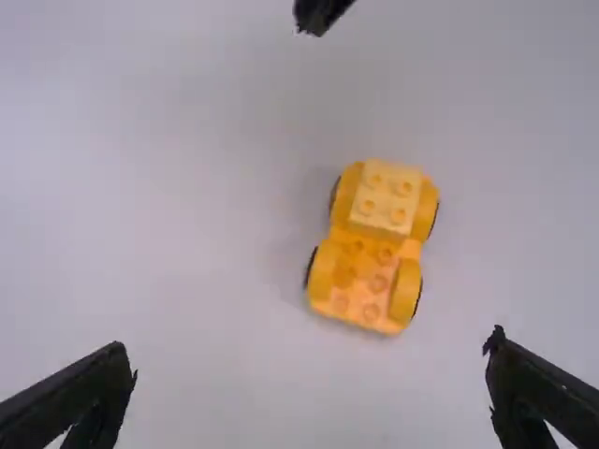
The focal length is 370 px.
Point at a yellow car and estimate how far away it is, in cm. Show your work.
Location: (379, 253)
Edge pixels: (353, 325), (393, 164)
Apparent span = √((393 - 353)² + (325 - 164)²) = 166 px
Actual span ≈ 8.8 cm
Depth = focal length × actual span / apparent span = 370 × 8.8 / 166 = 19.6 cm
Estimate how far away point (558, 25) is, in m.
0.283
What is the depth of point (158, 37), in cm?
30.0
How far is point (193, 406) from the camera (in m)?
0.195
